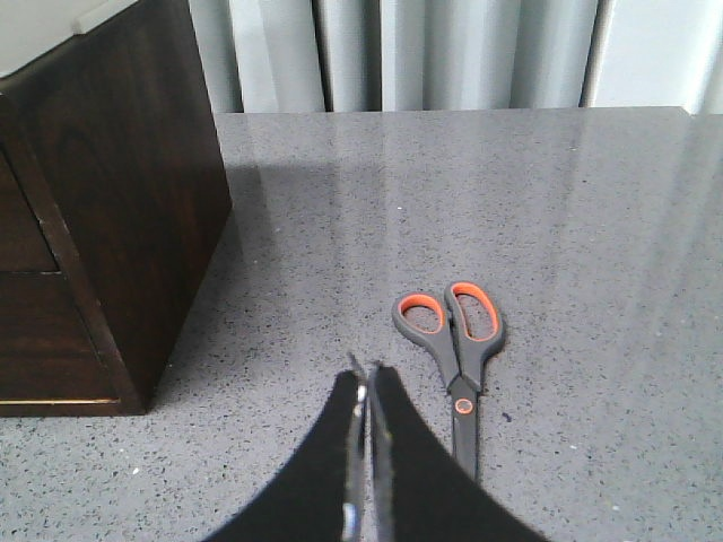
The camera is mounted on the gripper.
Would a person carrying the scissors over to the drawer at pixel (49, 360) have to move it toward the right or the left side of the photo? left
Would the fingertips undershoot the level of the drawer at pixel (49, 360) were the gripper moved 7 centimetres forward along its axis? Yes.
